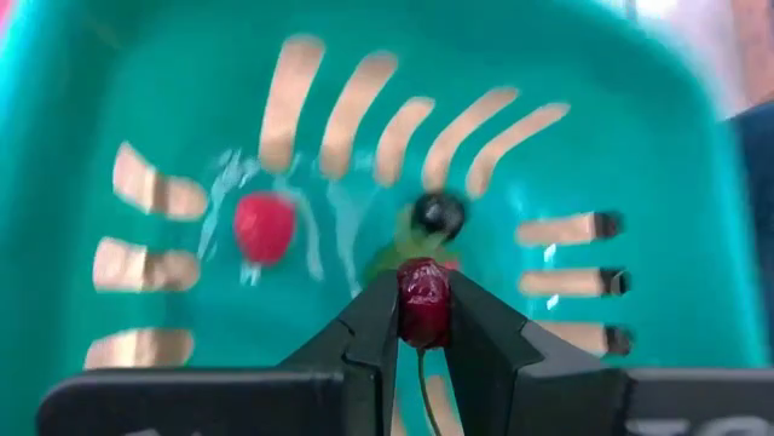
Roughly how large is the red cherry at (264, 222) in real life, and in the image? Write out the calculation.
Real size ≈ 2.8 cm
Endpoints: (264, 193), (264, 264)
Size in pixels = 264 - 193 = 71 px
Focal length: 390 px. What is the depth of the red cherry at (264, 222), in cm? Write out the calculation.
Distance from the camera = focal length · real size / size in pixels = 390 · 2.8 / 71 = 15.4 cm
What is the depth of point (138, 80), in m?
0.091
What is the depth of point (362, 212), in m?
0.181
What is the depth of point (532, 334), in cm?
6.8
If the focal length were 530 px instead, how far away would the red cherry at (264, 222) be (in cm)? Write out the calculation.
Distance from the camera = focal length · real size / size in pixels = 530 · 2.8 / 71 = 20.9 cm
